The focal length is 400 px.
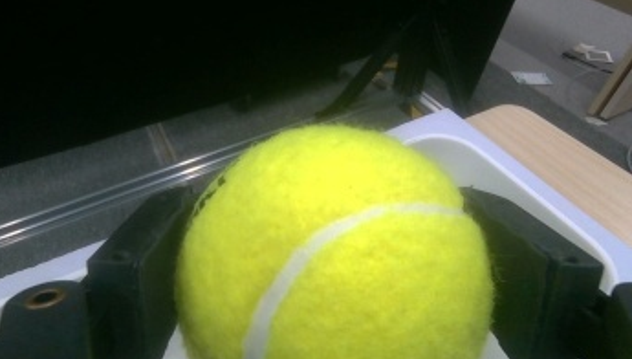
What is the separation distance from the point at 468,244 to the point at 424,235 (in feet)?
0.039

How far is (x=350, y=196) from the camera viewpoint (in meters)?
0.067

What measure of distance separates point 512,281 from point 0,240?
4.180 ft

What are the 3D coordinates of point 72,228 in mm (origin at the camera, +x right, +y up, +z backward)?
(-668, -133, -1042)

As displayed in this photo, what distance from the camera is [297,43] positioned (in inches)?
47.12

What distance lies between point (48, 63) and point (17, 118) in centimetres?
17.2

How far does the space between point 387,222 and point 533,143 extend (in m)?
0.369

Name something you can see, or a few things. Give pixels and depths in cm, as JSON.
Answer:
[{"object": "white tray", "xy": [451, 138], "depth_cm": 19.5}, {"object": "yellow tennis ball", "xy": [332, 268], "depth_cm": 6.2}]

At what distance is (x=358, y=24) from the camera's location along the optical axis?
124.9cm

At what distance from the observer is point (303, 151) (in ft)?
0.238

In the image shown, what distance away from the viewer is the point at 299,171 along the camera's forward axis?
0.226 ft

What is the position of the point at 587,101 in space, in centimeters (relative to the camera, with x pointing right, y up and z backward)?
(100.8, 29.0, -155.2)

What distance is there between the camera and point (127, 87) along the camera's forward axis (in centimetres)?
101.3

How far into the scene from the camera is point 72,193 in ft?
3.669

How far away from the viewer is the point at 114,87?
0.994 metres

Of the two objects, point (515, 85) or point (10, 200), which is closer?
point (10, 200)

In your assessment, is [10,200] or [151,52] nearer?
[151,52]
